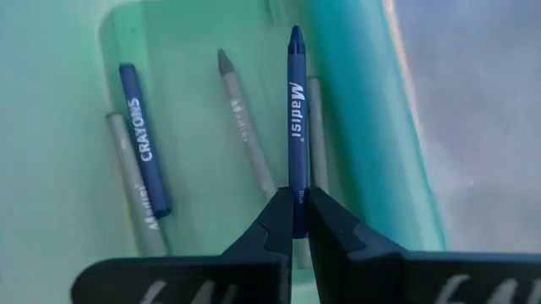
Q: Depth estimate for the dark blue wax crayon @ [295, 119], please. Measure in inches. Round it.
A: 4in
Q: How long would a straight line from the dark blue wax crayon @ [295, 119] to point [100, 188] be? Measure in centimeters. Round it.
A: 11cm
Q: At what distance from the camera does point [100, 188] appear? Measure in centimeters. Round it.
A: 14cm
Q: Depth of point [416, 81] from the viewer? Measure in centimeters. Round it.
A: 16cm
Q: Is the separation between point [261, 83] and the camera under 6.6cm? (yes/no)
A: no
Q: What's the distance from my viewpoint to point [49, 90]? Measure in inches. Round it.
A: 6in
